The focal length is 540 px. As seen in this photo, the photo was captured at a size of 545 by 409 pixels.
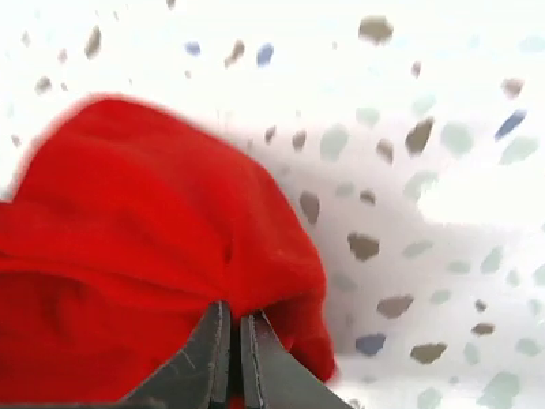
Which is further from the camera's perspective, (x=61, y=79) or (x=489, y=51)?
(x=61, y=79)

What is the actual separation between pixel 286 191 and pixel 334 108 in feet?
0.188

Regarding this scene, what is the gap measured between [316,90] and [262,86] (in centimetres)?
3.7

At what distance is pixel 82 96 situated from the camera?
41.5 centimetres

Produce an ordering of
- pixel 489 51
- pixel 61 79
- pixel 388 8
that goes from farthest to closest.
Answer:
1. pixel 61 79
2. pixel 388 8
3. pixel 489 51

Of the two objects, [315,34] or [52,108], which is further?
[52,108]

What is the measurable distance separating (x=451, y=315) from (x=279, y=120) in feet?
0.510

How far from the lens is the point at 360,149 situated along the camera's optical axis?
322 mm

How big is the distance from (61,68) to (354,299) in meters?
0.294

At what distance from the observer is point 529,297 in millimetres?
278

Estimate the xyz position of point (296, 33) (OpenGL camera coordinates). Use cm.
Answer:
(1.4, 10.6, -34.7)

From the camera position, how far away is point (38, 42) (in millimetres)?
441

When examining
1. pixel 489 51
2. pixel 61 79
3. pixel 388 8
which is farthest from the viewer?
pixel 61 79

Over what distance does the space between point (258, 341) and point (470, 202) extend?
21.6 cm

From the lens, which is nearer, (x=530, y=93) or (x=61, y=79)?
(x=530, y=93)

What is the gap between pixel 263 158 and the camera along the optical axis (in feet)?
1.139

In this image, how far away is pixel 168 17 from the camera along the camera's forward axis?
0.389m

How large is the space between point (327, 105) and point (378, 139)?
3.8 centimetres

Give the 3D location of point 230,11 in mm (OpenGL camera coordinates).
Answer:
(-28, 128, -368)

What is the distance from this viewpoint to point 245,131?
35.4 cm

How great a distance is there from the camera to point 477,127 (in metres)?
0.298

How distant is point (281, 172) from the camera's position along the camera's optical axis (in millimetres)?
341

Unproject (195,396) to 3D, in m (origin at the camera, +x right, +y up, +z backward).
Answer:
(-0.012, -0.030, -0.081)
